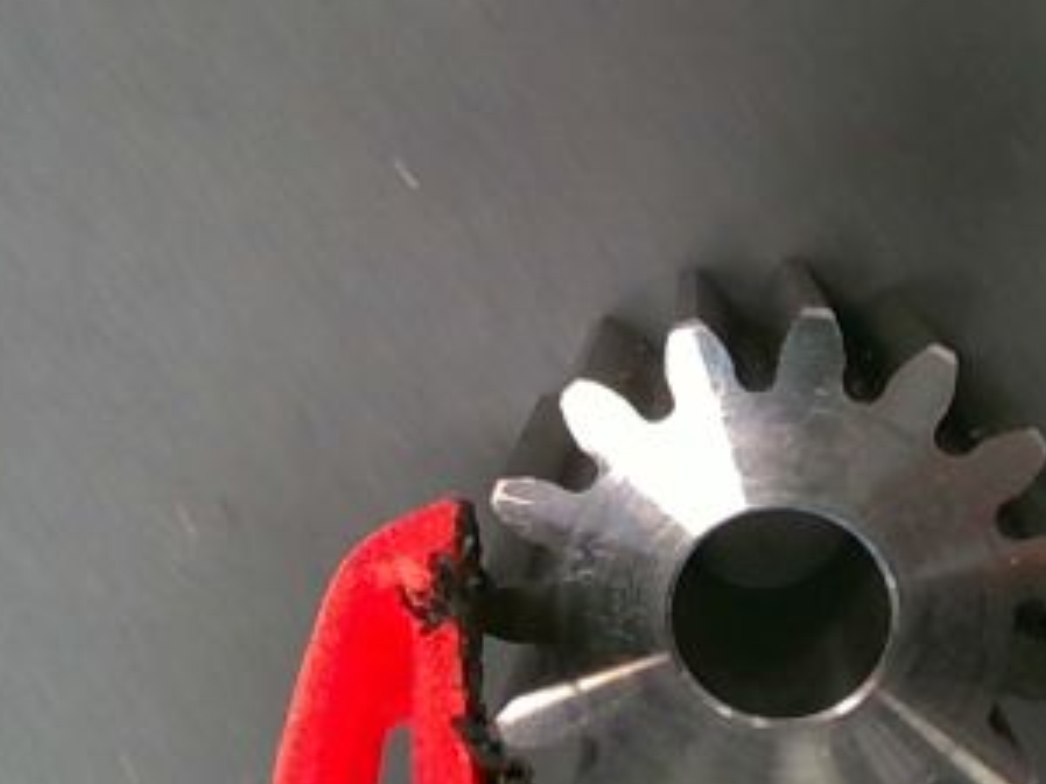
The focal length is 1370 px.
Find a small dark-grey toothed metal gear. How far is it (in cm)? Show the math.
Position in the image: (778, 593)
Edge pixels: (592, 379), (932, 779)
Apparent size = √((932 − 592)² + (779 − 379)²) = 525 px
Physical size ≈ 3.4 cm
Distance = focal length × physical size ÷ apparent size = 1370 × 3.4 ÷ 525 = 8.9 cm
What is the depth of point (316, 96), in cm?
11.3
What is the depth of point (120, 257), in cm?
11.6
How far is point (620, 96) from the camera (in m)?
0.111
